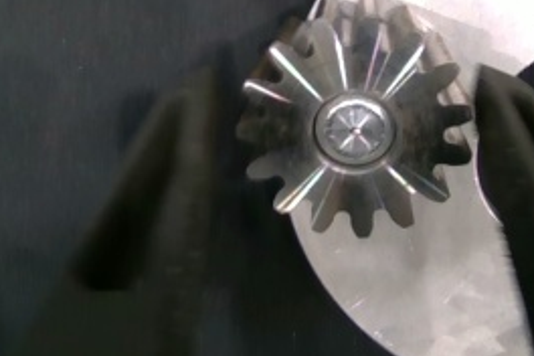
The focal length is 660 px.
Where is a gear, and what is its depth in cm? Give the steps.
Pixel: (350, 124)
Endpoints: (277, 193), (441, 49)
Size in pixels = √((441 − 277)² + (193 − 49)²) = 218 px
Actual size ≈ 3.9 cm
Distance = focal length × actual size ÷ size in pixels = 660 × 3.9 ÷ 218 = 11.8 cm
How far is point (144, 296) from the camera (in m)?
0.076
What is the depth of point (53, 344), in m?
0.071
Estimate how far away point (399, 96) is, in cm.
11.1
